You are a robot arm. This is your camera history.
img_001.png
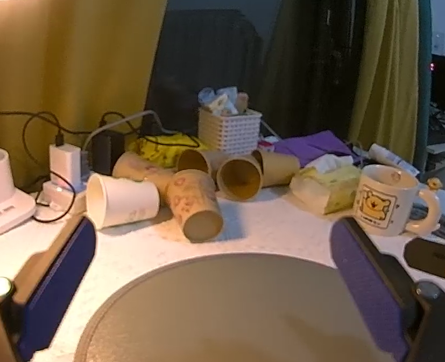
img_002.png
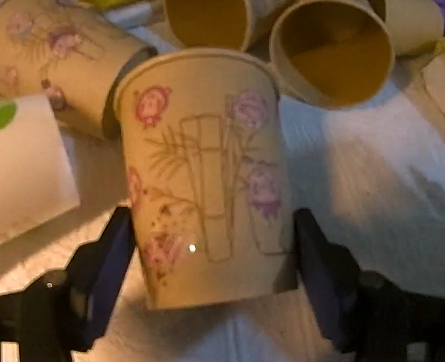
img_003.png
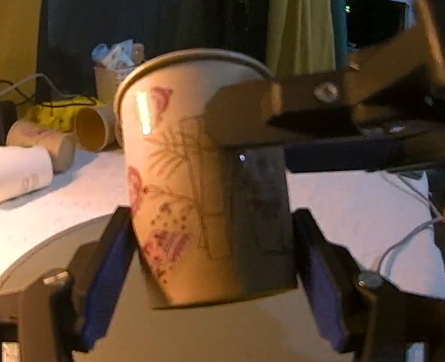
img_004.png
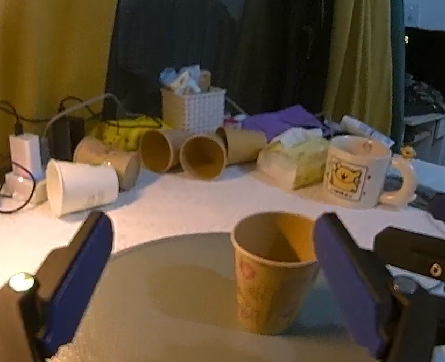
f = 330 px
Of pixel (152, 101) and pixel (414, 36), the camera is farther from pixel (414, 36).
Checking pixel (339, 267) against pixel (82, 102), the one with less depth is pixel (339, 267).
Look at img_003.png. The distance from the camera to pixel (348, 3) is one hundred seventy centimetres.
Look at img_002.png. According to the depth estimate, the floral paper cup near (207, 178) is ten centimetres from the camera.
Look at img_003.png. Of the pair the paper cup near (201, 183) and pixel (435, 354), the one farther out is the paper cup near (201, 183).
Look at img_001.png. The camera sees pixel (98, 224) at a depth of forty centimetres.
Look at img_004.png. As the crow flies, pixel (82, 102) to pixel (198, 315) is thirty-seven centimetres.
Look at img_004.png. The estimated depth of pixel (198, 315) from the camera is twenty-seven centimetres.
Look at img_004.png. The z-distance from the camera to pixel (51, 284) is eight centimetres.
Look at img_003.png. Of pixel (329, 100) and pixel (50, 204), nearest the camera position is pixel (329, 100).
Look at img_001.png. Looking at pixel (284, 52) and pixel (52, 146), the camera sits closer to pixel (52, 146).
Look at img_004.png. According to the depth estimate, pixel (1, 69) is thirty-nine centimetres from the camera.
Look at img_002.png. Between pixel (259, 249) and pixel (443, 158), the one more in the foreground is pixel (259, 249).
